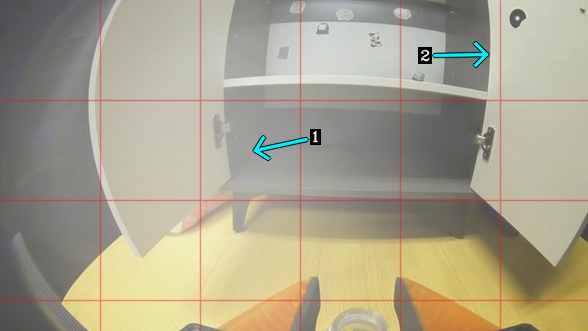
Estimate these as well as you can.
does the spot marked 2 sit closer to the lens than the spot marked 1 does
Yes
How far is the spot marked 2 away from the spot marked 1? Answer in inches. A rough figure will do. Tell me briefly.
The spot marked 1 lies at a distance from the spot marked 2 of about 22 inches.
